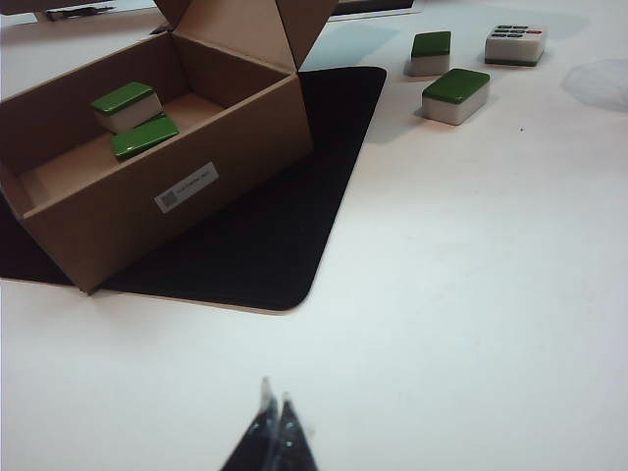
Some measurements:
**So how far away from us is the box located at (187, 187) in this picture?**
around 27.7 centimeters

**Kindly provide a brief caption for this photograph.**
Green-and-white tiles and an open cardboard box

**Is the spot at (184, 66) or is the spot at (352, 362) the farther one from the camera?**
the spot at (184, 66)

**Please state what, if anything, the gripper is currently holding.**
The gripper does not appear to be holding anything.

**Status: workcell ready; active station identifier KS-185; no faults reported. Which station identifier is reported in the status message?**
KS-185

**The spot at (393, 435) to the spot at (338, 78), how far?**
around 33.7 centimeters

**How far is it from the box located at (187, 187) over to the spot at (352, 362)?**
around 14.9 centimeters

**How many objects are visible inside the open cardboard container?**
There are two objects inside the container.

